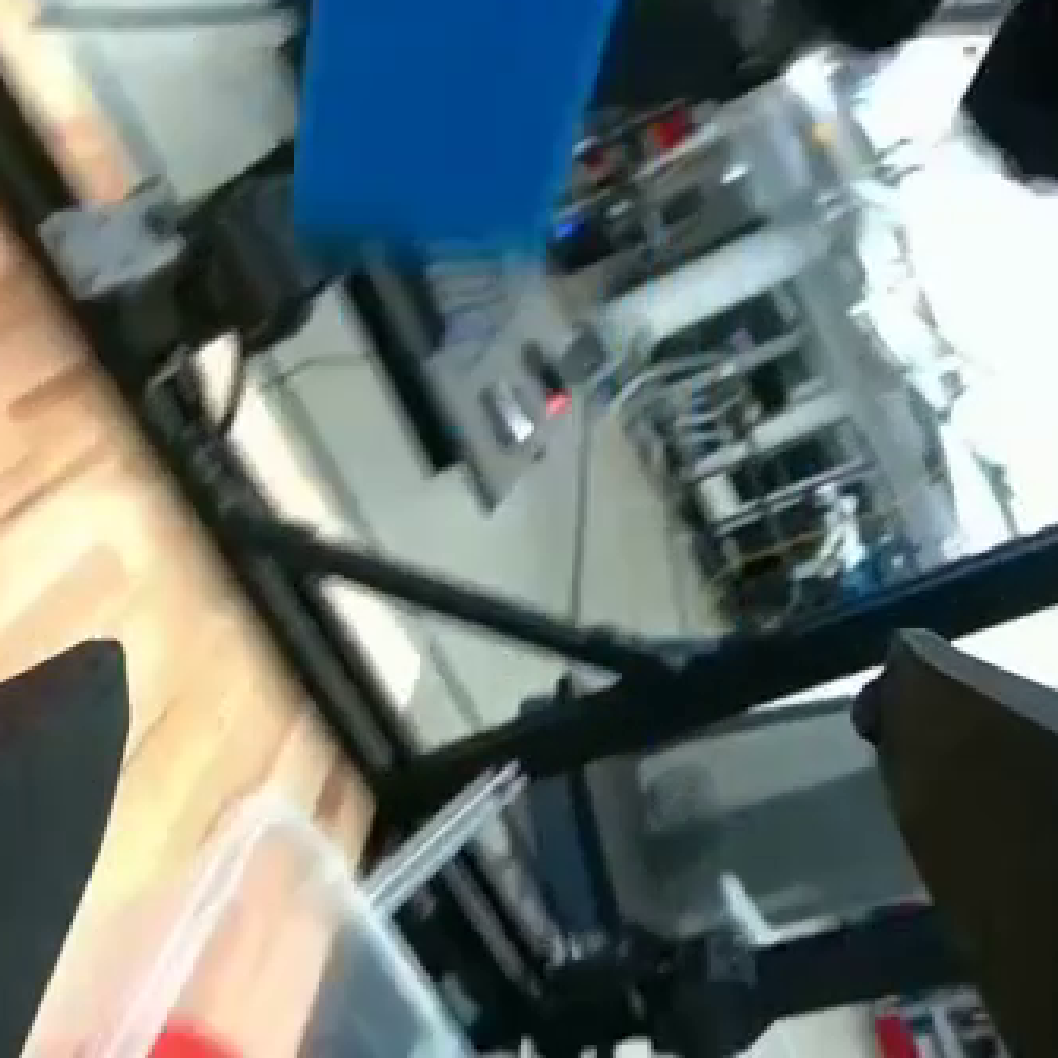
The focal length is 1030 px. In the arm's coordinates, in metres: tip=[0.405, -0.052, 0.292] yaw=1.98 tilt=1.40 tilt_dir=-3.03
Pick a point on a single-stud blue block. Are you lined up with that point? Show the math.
Single-stud blue block: at (462, 4)
Spot straight below the gripper: left of the image
Offset right in the image ≈ -0.050 m (measured parallel to the ground, though from here the point appears right of the landing spot)
Offset up in the image ≈ 0.045 m
Image right, in the arm's axes = (cos(yaw), sin(yaw)) = (cos(1.98), sin(1.98)) = (-0.398, 0.917)
Image up, in the arm's axes = (-sin(yaw), cos(yaw)) = (-0.917, -0.398)
Move = offset right · image right + offset up · image up = -0.050 · (-0.398, 0.917) + 0.045 · (-0.917, -0.398) = (-0.021, -0.064) m
Goal = tip + move = (0.405, -0.052) + (-0.021, -0.064) = (0.384, -0.116) m
Distance to move = √((-0.021)² + (-0.064)²) = 0.067 m
Lined up (within 0.02 m)? 0.067 ≥ 0.02, so no
